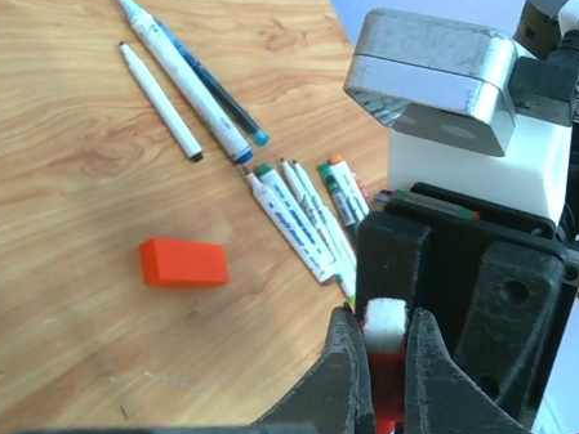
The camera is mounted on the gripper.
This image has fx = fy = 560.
Estimate the distance from the camera to the spot at pixel (497,32).
Answer:
The spot at pixel (497,32) sits about 0.132 m away.
If you measured straight from the spot at pixel (41,389) to the spot at pixel (209,317) with a ruler, what would you get?
Answer:
Somewhere around 0.105 m.
Which is nearest the camera out of the spot at pixel (221,182) and the spot at pixel (454,5)?
Answer:
The spot at pixel (221,182) is in front.
As seen in the photo, which lies farther from the camera: the spot at pixel (16,28) or the spot at pixel (41,389)?
Answer:
The spot at pixel (16,28) is more distant.
Let me check the distance from the spot at pixel (497,32) to the spot at pixel (454,5).
Answer:
~0.572 m
How far away does the spot at pixel (209,317) sit from the point where this was shot?
Answer:
That's 0.349 m.
Depth of the spot at pixel (245,159) from the viewer?
Answer:
Maybe 0.420 m.
